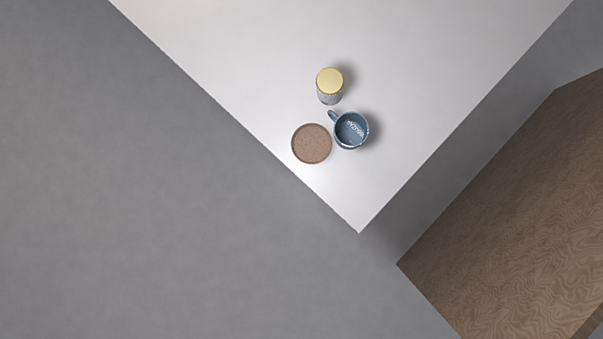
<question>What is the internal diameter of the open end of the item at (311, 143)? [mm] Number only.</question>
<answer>100</answer>
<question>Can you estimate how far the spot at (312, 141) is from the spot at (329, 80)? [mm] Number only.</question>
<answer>177</answer>
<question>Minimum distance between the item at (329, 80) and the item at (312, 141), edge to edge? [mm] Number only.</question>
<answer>53</answer>
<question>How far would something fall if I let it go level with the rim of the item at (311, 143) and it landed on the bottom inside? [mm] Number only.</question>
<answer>13</answer>
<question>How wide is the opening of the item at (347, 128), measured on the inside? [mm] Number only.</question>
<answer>76</answer>
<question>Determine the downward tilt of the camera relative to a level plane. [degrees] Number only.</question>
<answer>85</answer>
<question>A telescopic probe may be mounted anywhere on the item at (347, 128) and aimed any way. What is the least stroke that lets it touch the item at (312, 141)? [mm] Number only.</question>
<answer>6</answer>
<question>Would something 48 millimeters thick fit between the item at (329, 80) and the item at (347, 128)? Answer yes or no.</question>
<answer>no</answer>
